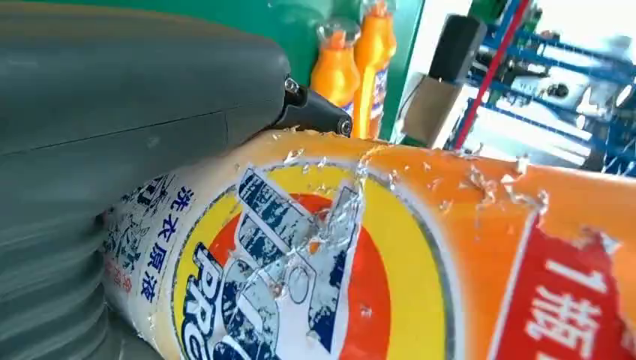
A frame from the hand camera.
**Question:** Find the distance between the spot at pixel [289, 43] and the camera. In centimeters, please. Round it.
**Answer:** Approximately 42cm.

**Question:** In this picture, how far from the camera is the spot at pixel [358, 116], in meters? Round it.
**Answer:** Approximately 0.59m.

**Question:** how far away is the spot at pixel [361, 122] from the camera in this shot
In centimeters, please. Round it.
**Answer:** Approximately 60cm.

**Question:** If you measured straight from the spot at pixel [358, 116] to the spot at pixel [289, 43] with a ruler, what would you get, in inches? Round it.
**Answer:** Approximately 8in.

